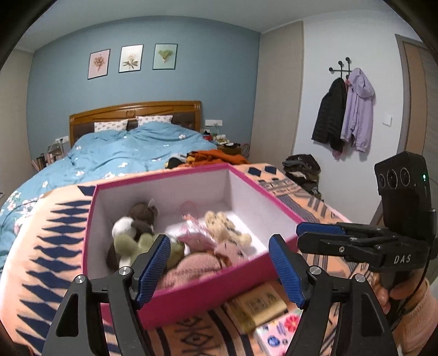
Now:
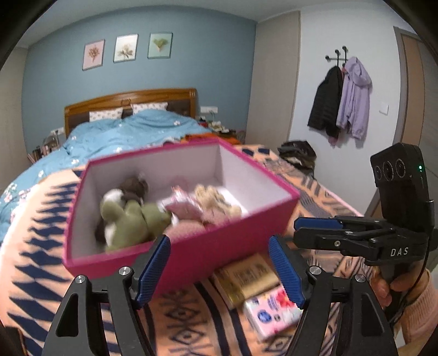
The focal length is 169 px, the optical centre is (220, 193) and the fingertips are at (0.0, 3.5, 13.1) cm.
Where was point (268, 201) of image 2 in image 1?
[276, 229]
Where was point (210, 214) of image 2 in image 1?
[222, 245]
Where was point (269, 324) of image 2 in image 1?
[277, 348]
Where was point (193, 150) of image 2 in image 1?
[203, 175]
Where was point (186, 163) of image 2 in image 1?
[195, 188]
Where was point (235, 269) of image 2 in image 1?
[246, 298]
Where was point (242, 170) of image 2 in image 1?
[251, 196]
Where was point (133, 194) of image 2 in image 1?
[144, 222]
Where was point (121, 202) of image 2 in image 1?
[132, 233]
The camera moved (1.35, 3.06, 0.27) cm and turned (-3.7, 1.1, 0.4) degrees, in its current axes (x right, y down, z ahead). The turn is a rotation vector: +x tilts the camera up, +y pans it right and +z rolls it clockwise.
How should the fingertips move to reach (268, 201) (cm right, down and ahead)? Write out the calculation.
Match in image 1: (276, 229)
Lens distortion: too large to triangulate
Depth by eye ~ 27.3 cm
Right of the camera ~ 8.0 cm
Down from the camera ~ 1.3 cm
Offset = (right, down, depth) - fingertips = (8.0, 1.3, 27.3) - (0.0, 3.5, 13.1) = (8.0, -2.2, 14.2) cm
If I closed now, would that point be between the fingertips? no
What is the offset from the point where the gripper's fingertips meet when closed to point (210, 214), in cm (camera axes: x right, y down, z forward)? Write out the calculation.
Match in image 1: (222, 245)
Lens distortion: too large to triangulate
Depth by eye ~ 23.1 cm
Right of the camera = (x - centre x) * depth / focal length = (210 - 220) * 23.1 / 169 = -1.4 cm
Down from the camera = (y - centre y) * depth / focal length = (214 - 193) * 23.1 / 169 = 2.9 cm
Offset = (right, down, depth) - fingertips = (-1.4, 2.9, 23.1) - (0.0, 3.5, 13.1) = (-1.4, -0.6, 10.0) cm
If I closed now, would that point be between the fingertips? no
